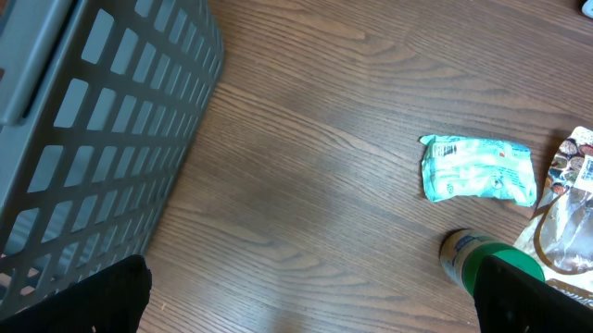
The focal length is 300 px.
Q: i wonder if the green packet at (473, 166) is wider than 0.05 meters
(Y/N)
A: Y.
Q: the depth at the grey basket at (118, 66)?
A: 17.1 centimeters.
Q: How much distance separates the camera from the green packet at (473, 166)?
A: 33.9 centimeters.
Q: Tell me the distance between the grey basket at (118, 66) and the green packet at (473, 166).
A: 35.0 centimeters.
